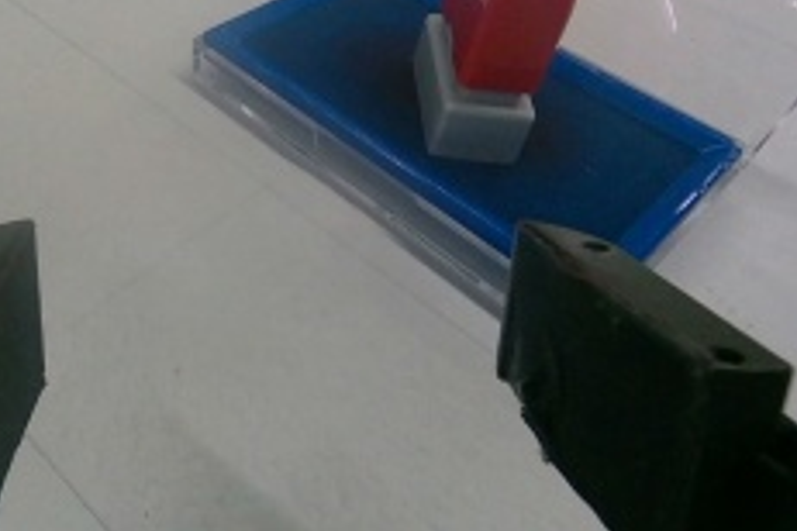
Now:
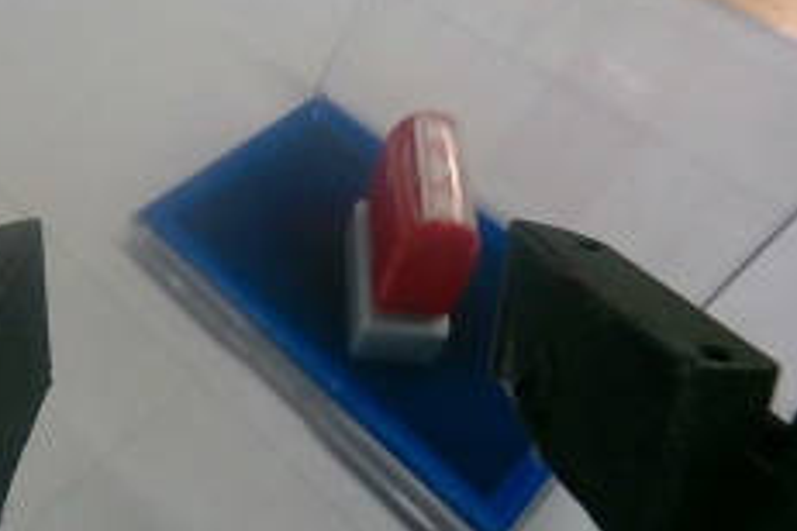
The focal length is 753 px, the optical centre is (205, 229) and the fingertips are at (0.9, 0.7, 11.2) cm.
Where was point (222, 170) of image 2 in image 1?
[285, 3]
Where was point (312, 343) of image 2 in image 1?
[388, 140]
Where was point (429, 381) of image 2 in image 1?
[516, 172]
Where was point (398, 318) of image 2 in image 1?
[482, 100]
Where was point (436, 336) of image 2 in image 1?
[523, 119]
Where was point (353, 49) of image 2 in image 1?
out of view
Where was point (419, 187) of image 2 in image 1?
out of view
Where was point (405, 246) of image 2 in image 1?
[496, 4]
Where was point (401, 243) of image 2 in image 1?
[489, 8]
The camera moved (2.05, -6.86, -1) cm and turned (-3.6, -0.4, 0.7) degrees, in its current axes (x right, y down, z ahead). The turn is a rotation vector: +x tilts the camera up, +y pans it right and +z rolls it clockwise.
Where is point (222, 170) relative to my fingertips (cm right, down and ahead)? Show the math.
Same point in image 1: (285, 3)
Lens distortion: small
Corrected for the turn = (285, 3) rotated by (3.6, 0.4, -0.7) degrees = (289, -51)
Disparity in y = -51 - 170 = -221 px
Pixels from centre = -51 - 229 = -280 px
Depth = (focal length * move down - pixels from centre * move ahead) / disparity = (753 * (-6.86) - (-280) * (-1)) / (-221) = (-5165.58 - 280) / (-221) = -5445.58 / (-221) = 24.6 cm
Right of the camera = (x - centre x) * depth / focal length = (222 - 205) * 24.6 / 753 = 0.6 cm
Down from the camera = (y - centre y) * depth / focal length = (170 - 229) * 24.6 / 753 = -1.9 cm
From the fingertips = (right, down, depth) - fingertips = (0.6, -1.9, 24.6) - (0.9, 0.7, 11.2) = (-0.3, -2.6, 13.4) cm
If I closed now, would that point be between the fingertips? no
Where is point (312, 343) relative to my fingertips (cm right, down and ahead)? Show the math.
Same point in image 1: (388, 140)
Lens distortion: small
Corrected for the turn = (388, 140) rotated by (3.6, 0.4, -0.7) degrees = (394, 89)
Disparity in y = 89 - 343 = -254 px
Pixels from centre = 89 - 229 = -140 px
Depth = (focal length * move down - pixels from centre * move ahead) / disparity = (753 * (-6.86) - (-140) * (-1)) / (-254) = (-5165.58 - 140) / (-254) = -5305.58 / (-254) = 20.9 cm
Right of the camera = (x - centre x) * depth / focal length = (312 - 205) * 20.9 / 753 = 3.0 cm
Down from the camera = (y - centre y) * depth / focal length = (343 - 229) * 20.9 / 753 = 3.2 cm
From the fingertips = (right, down, depth) - fingertips = (3.0, 3.2, 20.9) - (0.9, 0.7, 11.2) = (2.1, 2.5, 9.7) cm
If I closed now, would that point be between the fingertips? no
